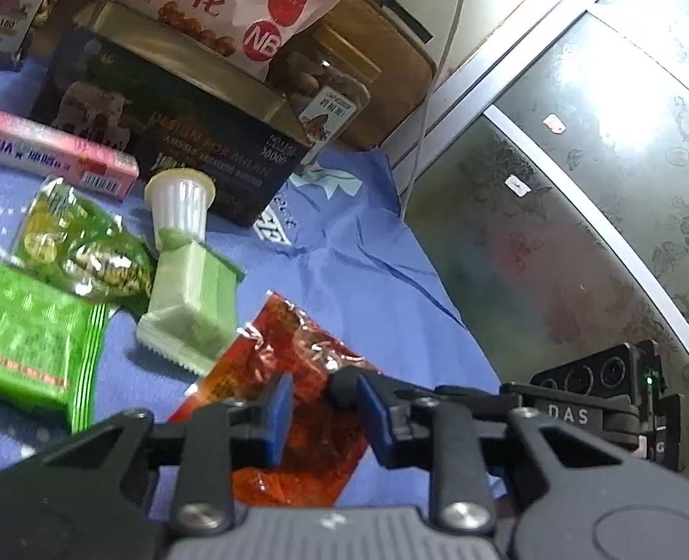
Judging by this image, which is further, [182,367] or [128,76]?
[128,76]

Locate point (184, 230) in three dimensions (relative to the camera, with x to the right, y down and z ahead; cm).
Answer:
(-9.3, -2.9, 24.9)

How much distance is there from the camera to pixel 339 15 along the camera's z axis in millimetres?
483

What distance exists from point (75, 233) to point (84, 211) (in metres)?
0.020

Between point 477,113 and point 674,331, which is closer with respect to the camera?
point 674,331

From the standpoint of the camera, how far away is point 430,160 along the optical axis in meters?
0.723

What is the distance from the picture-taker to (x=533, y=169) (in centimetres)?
62.7

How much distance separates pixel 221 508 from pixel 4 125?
0.248 m

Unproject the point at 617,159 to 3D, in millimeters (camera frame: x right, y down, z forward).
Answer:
(400, -175, 552)

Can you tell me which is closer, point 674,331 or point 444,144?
point 674,331

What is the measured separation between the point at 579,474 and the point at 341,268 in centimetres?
35.0

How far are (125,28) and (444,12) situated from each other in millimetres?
472

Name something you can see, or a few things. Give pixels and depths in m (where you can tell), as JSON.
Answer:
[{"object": "white cup", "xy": [180, 201], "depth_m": 0.255}, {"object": "green packet", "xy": [8, 340], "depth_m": 0.132}, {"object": "yellow-green bag", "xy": [81, 243], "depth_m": 0.199}, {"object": "crinkled red snack packet", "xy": [298, 346]}, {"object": "blue cloth", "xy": [352, 255], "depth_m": 0.452}, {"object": "dark box", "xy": [177, 129], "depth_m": 0.283}]

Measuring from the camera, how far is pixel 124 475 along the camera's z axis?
6.7 cm

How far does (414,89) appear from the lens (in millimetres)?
667

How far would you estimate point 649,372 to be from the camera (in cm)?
21.3

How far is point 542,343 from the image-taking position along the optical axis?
0.605 m

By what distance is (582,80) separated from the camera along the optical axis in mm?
583
